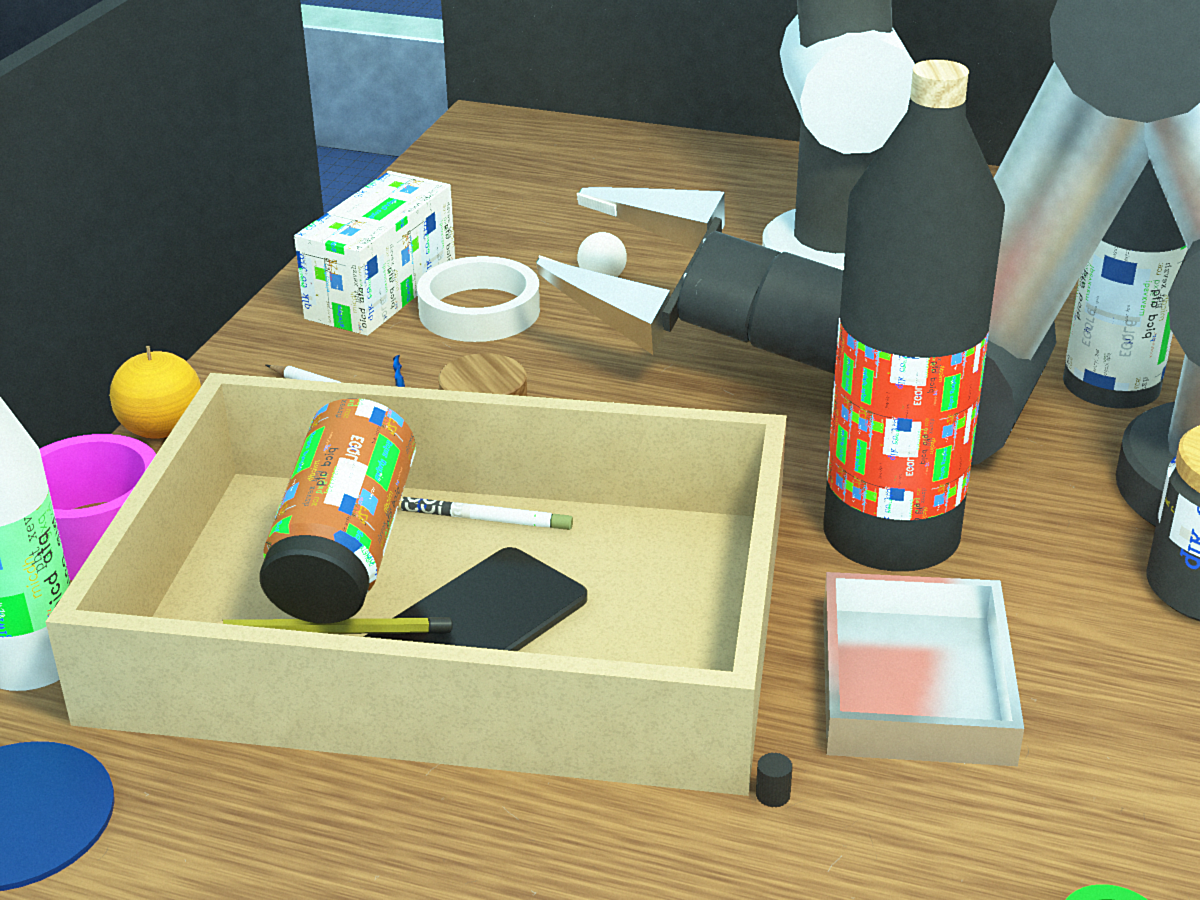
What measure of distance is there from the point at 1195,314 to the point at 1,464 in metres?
0.687

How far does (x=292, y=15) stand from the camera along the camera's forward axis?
5.637 ft

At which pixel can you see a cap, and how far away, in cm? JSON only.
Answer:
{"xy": [774, 779], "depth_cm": 88.7}

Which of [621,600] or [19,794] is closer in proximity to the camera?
[19,794]

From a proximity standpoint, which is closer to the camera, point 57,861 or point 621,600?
point 57,861

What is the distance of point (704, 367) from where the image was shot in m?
1.272

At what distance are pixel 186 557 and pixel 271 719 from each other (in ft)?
0.617

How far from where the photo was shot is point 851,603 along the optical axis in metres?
1.025

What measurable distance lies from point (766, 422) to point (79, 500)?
1.496ft

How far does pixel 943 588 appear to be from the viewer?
39.84 inches

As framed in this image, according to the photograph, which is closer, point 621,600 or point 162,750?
point 162,750

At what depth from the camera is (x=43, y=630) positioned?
38.00 inches

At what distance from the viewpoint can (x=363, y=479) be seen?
97.1 cm

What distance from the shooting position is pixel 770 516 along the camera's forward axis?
987 mm

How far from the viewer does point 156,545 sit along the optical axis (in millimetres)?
1028

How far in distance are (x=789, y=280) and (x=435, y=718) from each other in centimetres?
43.4

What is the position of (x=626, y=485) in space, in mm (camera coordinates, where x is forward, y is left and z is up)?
(1111, -17, -23)

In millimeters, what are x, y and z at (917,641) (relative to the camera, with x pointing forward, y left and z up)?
(1004, -187, -113)
